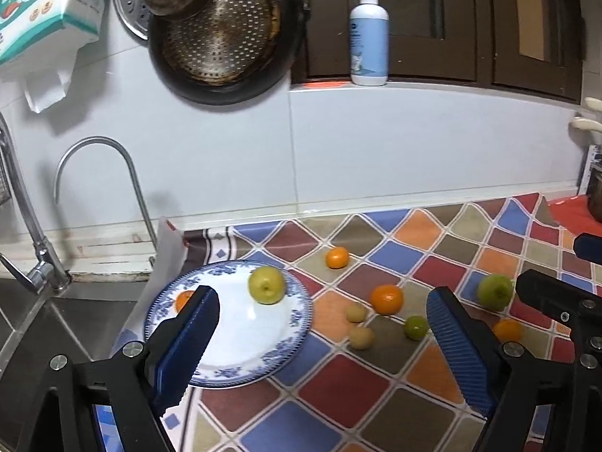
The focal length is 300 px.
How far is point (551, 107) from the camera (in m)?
0.469
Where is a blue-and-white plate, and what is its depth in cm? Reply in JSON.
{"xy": [250, 354], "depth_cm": 29.1}
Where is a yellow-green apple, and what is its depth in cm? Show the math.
Position in the image: (266, 284)
Edges: (247, 285), (286, 285)
Span in pixels = 286 − 247 = 39 px
Actual span ≈ 4.9 cm
Depth = focal length × actual span / span in pixels = 300 × 4.9 / 39 = 37.7 cm
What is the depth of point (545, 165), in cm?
52.9
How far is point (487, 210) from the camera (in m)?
0.504
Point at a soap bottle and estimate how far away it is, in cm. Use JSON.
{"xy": [368, 37], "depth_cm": 39.0}
